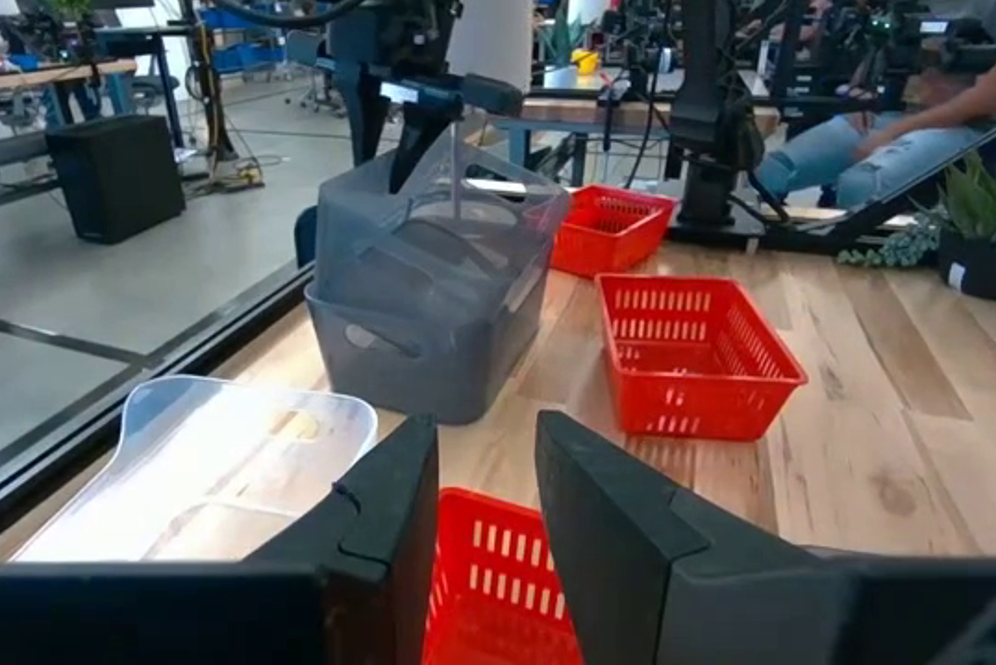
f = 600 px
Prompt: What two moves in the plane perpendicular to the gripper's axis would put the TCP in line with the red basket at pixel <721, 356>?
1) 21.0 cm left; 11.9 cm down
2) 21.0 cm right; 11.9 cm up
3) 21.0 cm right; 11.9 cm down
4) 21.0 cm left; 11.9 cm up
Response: 3) 21.0 cm right; 11.9 cm down

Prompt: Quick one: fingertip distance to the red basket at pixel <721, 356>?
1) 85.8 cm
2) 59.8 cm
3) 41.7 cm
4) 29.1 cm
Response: 3) 41.7 cm

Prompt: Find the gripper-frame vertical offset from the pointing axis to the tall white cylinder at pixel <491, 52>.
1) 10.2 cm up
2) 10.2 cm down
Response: 1) 10.2 cm up

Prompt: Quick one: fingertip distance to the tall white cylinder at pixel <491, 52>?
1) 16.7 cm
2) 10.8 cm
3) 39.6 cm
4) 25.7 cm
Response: 3) 39.6 cm

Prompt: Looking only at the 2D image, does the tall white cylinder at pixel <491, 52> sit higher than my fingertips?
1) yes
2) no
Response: 1) yes

